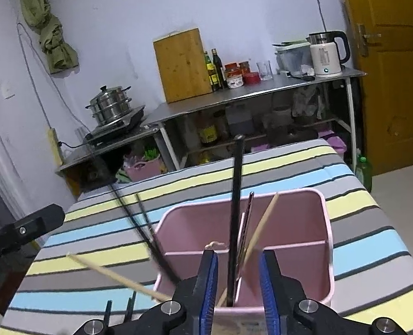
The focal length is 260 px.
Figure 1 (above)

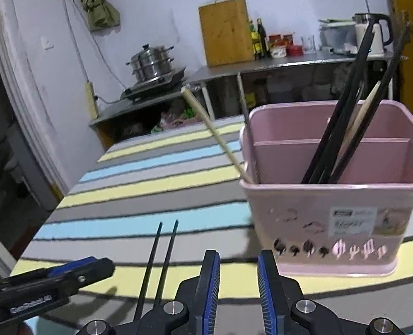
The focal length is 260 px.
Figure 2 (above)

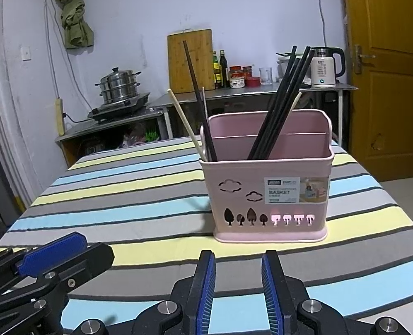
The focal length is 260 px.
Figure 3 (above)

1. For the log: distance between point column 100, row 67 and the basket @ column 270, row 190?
I'd say 189.5 cm.
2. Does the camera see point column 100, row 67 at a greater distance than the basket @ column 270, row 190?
yes
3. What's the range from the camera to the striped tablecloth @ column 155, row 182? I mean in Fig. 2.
Looks like 48.3 cm.
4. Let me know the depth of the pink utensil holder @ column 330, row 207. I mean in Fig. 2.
The depth is 17.3 cm.
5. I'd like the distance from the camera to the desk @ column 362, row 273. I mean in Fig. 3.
The depth is 22.0 cm.
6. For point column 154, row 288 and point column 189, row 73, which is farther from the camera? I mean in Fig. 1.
The more distant is point column 189, row 73.
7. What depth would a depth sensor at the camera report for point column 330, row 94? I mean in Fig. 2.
It's about 142.8 cm away.
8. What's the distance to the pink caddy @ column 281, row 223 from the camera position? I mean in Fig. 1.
I'd estimate 22.0 cm.
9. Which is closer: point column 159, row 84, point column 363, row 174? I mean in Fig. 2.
Point column 363, row 174 is nearer.
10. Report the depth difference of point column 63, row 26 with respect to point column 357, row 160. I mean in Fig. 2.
Point column 63, row 26 is 106.1 cm farther back.
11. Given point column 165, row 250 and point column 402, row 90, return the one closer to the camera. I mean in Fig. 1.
Point column 165, row 250, by the look of it.
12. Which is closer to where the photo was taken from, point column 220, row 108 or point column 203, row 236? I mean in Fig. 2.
Point column 203, row 236 is in front.
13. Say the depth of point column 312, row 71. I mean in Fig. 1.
Roughly 121.8 cm.
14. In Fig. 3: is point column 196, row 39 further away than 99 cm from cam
yes
